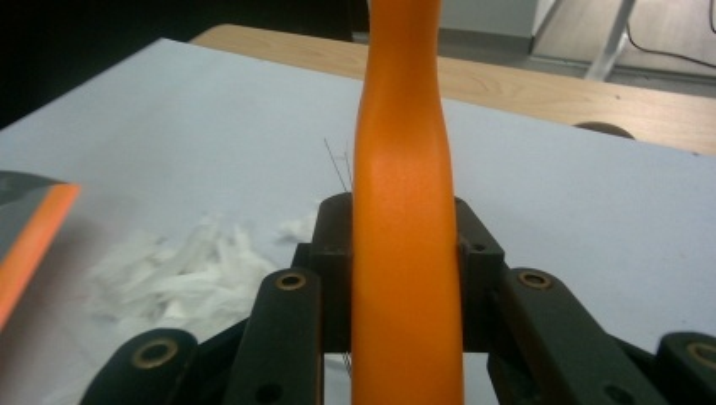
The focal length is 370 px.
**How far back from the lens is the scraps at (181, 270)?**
230 millimeters.

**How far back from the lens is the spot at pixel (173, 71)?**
429 millimeters.

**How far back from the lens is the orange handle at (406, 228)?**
78 millimeters.

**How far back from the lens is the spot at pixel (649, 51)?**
1422 millimeters.

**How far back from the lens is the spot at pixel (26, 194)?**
233 millimeters.

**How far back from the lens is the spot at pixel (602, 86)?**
324 millimeters.

